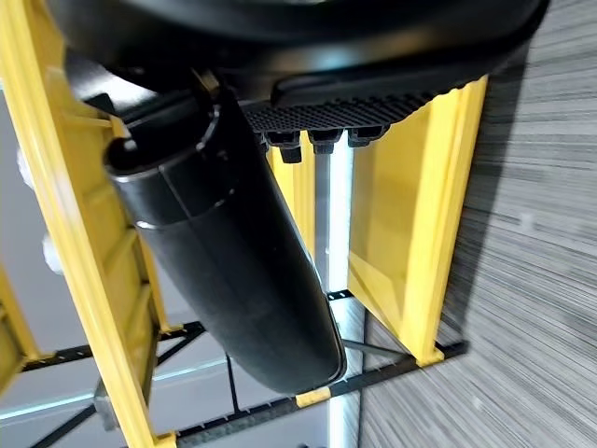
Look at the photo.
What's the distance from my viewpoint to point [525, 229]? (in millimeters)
It's about 715 mm away.
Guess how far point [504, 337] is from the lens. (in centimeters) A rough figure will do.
Depth: 81 cm.
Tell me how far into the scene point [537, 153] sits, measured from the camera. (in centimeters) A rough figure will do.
Maybe 67 cm.
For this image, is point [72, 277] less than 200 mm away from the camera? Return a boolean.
False
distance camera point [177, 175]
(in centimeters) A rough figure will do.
6 cm, roughly.
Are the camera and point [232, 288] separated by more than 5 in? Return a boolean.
False
